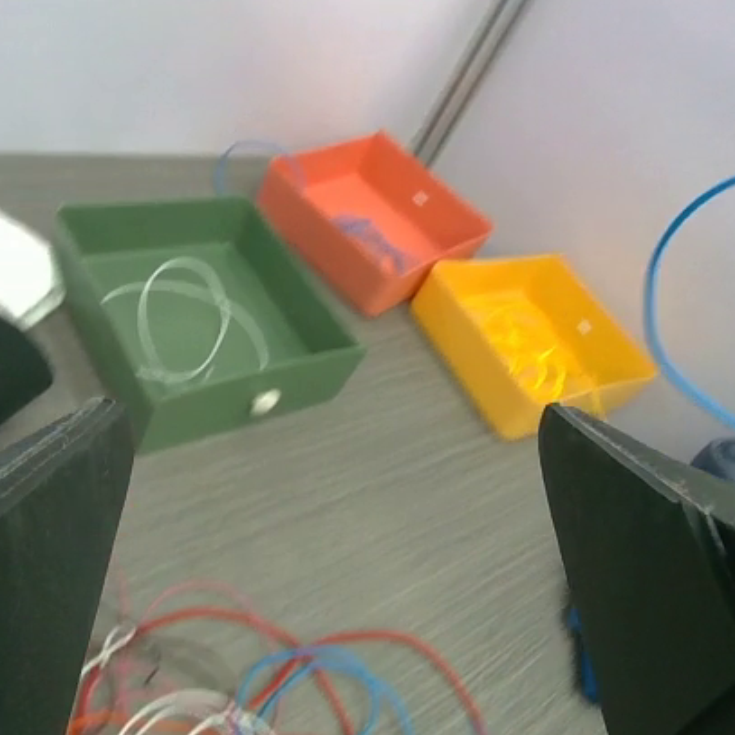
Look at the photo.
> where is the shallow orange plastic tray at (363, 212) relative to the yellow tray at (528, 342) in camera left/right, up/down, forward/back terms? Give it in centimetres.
left by 17.5 cm, up by 15.0 cm and forward by 6.0 cm
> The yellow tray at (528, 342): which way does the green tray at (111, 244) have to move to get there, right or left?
right
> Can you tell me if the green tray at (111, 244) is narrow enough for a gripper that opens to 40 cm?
yes
